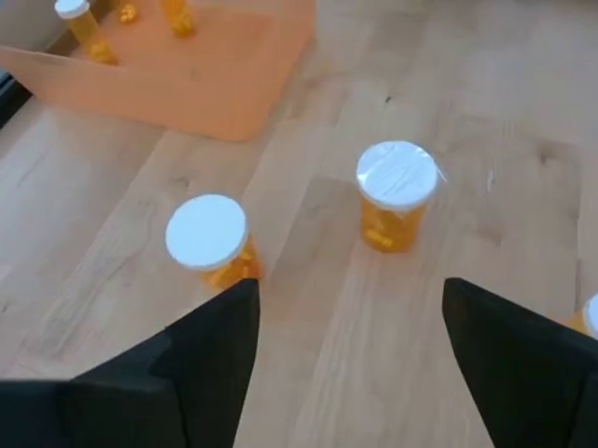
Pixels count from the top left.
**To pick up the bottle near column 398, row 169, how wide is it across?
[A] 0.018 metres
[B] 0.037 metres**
B

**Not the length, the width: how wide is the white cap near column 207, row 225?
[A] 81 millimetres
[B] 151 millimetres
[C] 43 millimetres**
C

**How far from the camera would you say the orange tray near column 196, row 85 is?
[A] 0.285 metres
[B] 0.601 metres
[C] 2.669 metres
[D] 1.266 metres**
A

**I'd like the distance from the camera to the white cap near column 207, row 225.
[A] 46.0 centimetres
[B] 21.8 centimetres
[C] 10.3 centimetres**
B

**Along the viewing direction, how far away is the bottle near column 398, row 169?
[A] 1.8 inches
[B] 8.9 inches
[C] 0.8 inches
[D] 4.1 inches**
B

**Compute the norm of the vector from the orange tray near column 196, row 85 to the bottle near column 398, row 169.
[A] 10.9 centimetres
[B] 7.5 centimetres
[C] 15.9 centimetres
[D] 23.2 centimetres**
C

